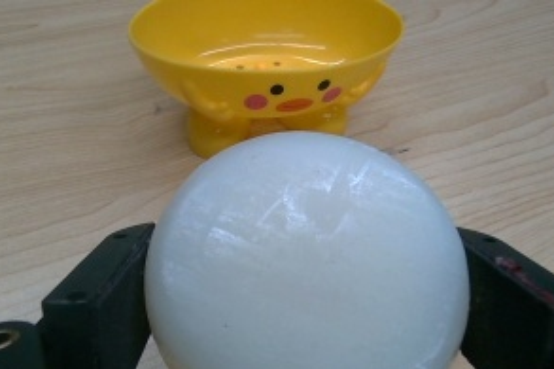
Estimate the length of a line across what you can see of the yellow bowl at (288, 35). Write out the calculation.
Real size: about 9.9 cm
Edges: (155, 78), (377, 78)
Size in pixels = 377 - 155 = 222 px
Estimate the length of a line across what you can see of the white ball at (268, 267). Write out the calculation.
Real size: about 6.1 cm
Edges: (165, 211), (447, 365)
Size in pixels = sqrt((447 - 165)^2 + (365 - 211)^2) = 321 px
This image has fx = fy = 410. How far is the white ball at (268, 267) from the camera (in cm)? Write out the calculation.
Distance = focal length * real size / size in pixels = 410 * 6.1 / 321 = 7.8 cm
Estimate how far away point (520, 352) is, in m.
0.072
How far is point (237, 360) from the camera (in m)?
0.071
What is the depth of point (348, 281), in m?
0.074
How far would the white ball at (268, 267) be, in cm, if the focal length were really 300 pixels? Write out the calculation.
Distance = focal length * real size / size in pixels = 300 * 6.1 / 321 = 5.7 cm
